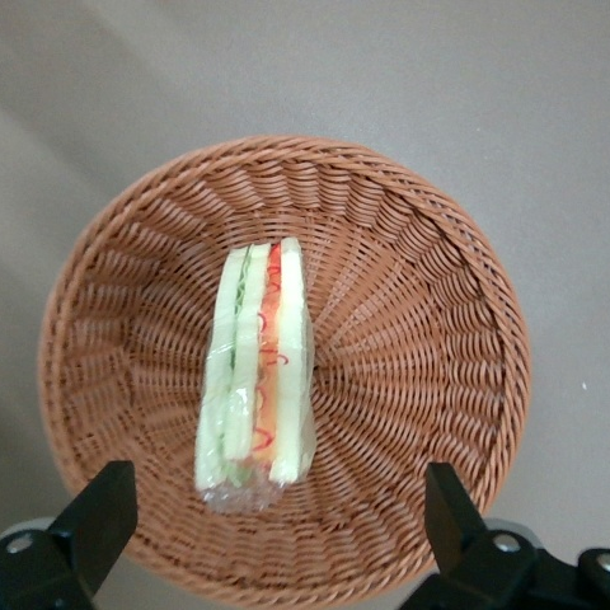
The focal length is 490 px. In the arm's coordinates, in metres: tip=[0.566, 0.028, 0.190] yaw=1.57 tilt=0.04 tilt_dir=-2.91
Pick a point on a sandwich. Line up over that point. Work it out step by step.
Sandwich: pixel (254, 366)
Going straight down, the gripper lands at: (296, 399)
Gap right in the image ≈ -0.022 m
Gap up in the image ≈ 0.013 m
Image right, in the arm's axes = (cos(yaw), sin(yaw)) = (cos(1.57), sin(1.57)) = (0.001, 1.000)
Image up, in the arm's axes = (-sin(yaw), cos(yaw)) = (-1.000, 0.001)
Move = gap right * image right + gap up * image up = -0.022 * (0.001, 1.000) + 0.013 * (-1.000, 0.001) = (-0.013, -0.022) m
New position = tip + move = (0.566, 0.028) + (-0.013, -0.022) = (0.553, 0.006) m
Length of the move = sqrt((-0.013)^2 + (-0.022)^2) = 0.026 m
Lined up before moving (within 0.02 m)? 0.026 >= 0.02, so no
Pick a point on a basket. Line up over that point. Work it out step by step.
Basket: pixel (446, 319)
Going straight down, the gripper lands at: (296, 399)
Gap right in the image ≈ 0.095 m
Gap up in the image ≈ 0.024 m
Image right, in the arm's axes = (cos(yaw), sin(yaw)) = (cos(1.57), sin(1.57)) = (0.001, 1.000)
Image up, in the arm's axes = (-sin(yaw), cos(yaw)) = (-1.000, 0.001)
Move = gap right * image right + gap up * image up = 0.095 * (0.001, 1.000) + 0.024 * (-1.000, 0.001) = (-0.024, 0.095) m
New position = tip + move = (0.566, 0.028) + (-0.024, 0.095) = (0.542, 0.123) m
Length of the move = sqrt((-0.024)^2 + 0.095^2) = 0.098 m
Lined up before moving (within 0.02 m)? 0.098 >= 0.02, so no
